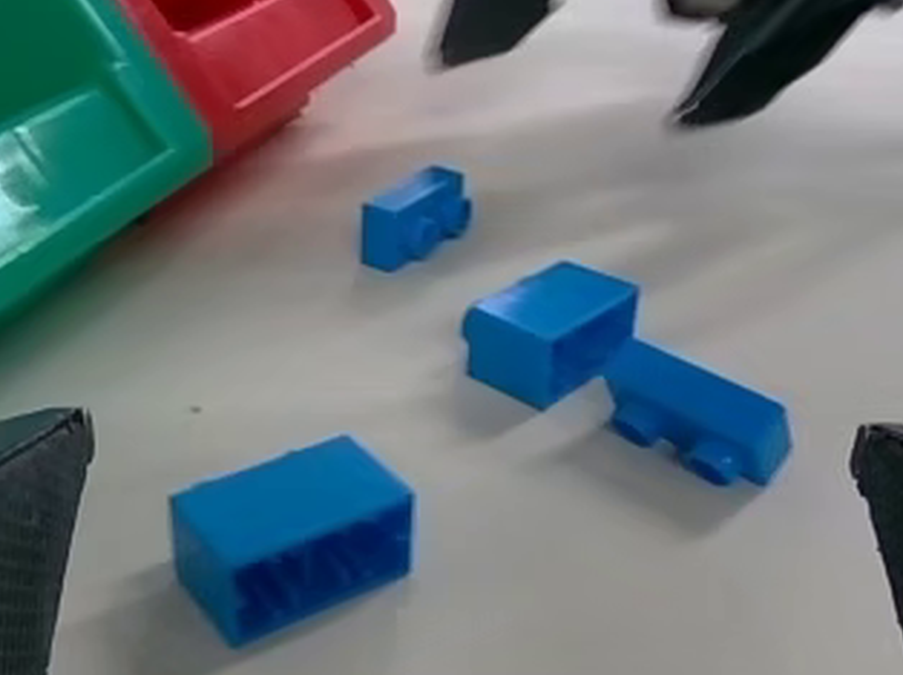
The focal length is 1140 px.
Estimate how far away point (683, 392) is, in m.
0.211
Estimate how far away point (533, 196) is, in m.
0.316
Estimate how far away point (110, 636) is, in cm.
16.7
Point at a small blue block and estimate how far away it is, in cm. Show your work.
Pixel: (726, 429)
Edges: (608, 374), (783, 462)
Size in the image = sqrt((783 - 608)^2 + (462 - 374)^2) = 196 px
Physical size ≈ 3.6 cm
Depth = focal length * physical size / size in the image = 1140 * 3.6 / 196 = 20.9 cm
